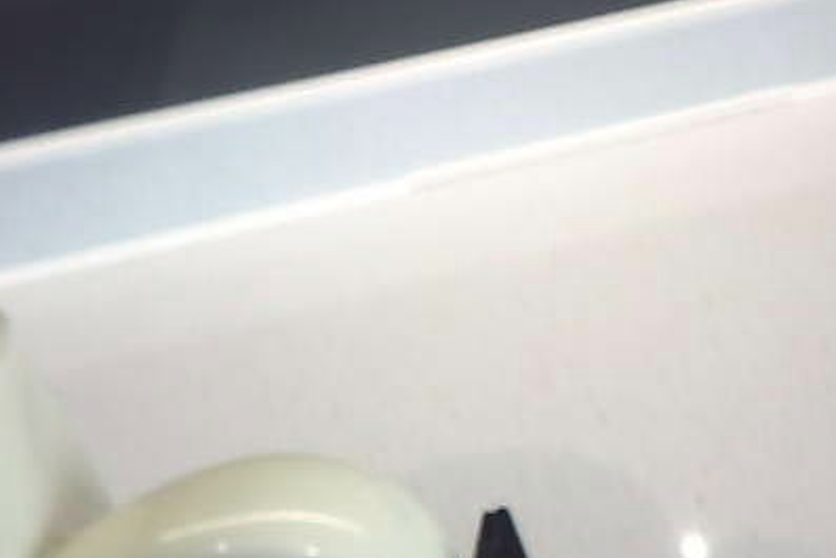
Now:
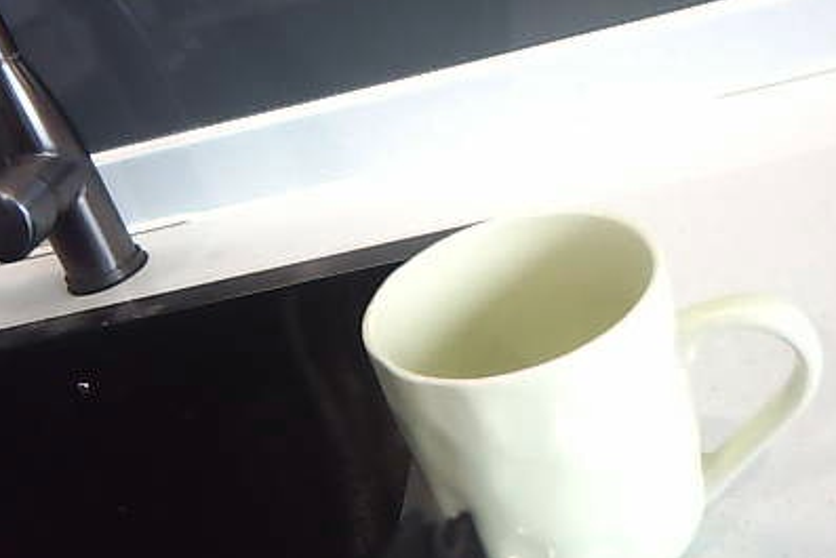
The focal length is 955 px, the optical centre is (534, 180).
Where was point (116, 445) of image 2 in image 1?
out of view
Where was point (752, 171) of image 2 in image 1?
[452, 298]
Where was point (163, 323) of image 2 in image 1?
out of view
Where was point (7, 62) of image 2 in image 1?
out of view
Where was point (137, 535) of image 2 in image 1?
out of view
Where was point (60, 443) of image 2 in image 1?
out of view
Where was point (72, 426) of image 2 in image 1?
out of view
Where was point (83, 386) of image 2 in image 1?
out of view
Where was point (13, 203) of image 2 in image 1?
out of view
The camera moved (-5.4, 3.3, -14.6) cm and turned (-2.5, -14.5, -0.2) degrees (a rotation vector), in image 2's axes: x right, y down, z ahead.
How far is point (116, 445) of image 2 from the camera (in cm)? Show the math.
Match in image 1: out of view, so can't triangulate
Depth ≈ 46.4 cm
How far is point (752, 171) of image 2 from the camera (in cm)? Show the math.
Match in image 1: (452, 298)
Lens distortion: small
With the camera's turn undone = (452, 298) rotated by (2.5, 14.5, 0.2) degrees = (695, 257)
Shift in y = 257 - 171 = 86 px
Pixels from centre = 257 - 180 = 77 px
Depth = (focal length * move down - pixels from centre * move ahead) / shift = (955 * 3.3 - 77 * (-14.6)) / 86 = (3151.5 - (-1124.2)) / 86 = 4275.7 / 86 = 49.7 cm
